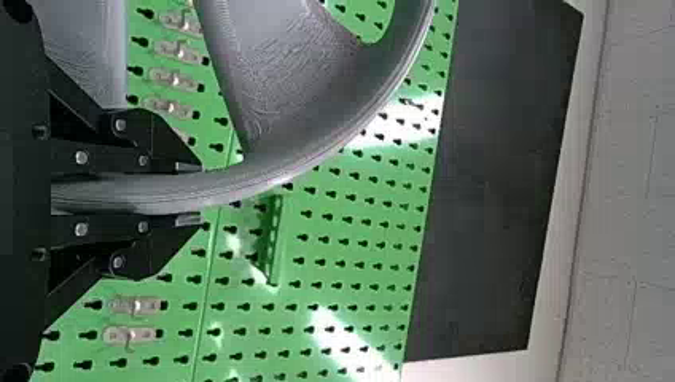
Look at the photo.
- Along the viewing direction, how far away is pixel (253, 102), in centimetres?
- 14.7 centimetres
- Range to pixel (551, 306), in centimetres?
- 128.7 centimetres
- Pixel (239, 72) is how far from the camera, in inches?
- 5.6 inches
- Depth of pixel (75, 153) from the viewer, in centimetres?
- 9.2 centimetres
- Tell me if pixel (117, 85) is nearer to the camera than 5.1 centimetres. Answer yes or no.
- no
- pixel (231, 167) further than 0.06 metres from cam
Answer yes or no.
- yes
